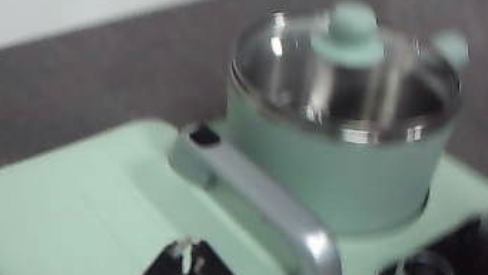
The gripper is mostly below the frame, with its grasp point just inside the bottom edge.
What distance is the lid at (407, 78) from the robot's fingertips? Use cm. Digits only.
40.1
tcp to the pot at (339, 129) along the approach axis, how far
Use cm. Digits only.
26.1
Do I correct left or right to get aligned with the pot at (339, 129)?
right
